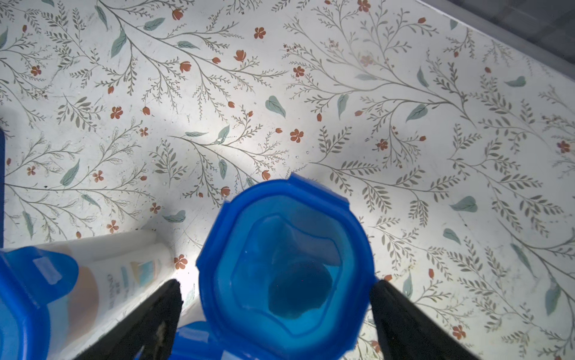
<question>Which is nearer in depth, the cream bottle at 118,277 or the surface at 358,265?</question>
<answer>It looks like the surface at 358,265 is nearer.</answer>
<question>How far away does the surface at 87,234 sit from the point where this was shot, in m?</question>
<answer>About 0.248 m.</answer>
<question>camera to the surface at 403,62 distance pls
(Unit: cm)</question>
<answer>Maybe 26.7 cm.</answer>
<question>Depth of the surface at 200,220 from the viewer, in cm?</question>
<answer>Somewhere near 24.8 cm.</answer>
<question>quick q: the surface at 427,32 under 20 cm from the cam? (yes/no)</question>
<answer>No</answer>
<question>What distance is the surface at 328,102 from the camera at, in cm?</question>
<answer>That's 26.3 cm.</answer>
